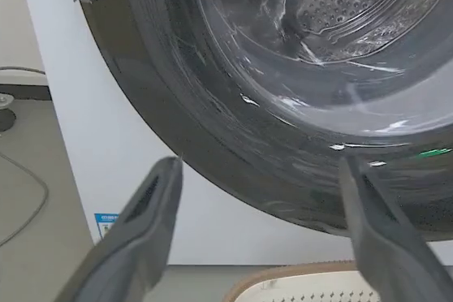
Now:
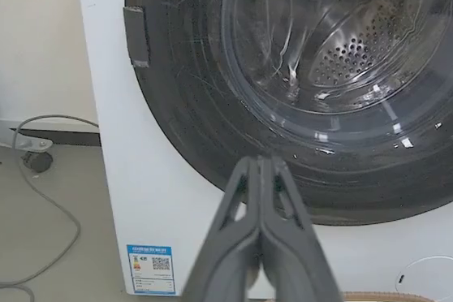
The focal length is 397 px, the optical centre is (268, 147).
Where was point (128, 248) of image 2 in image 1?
[96, 216]
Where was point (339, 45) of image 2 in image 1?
out of view
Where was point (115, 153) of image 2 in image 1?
[68, 112]
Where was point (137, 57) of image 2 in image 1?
out of view
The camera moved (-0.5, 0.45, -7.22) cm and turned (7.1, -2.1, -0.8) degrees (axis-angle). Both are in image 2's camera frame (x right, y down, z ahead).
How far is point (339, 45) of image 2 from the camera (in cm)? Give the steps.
Same point in image 1: out of view, so can't triangulate
Depth: about 50.9 cm
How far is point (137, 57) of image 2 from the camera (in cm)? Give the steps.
Same point in image 1: out of view, so can't triangulate
Depth: about 41.5 cm
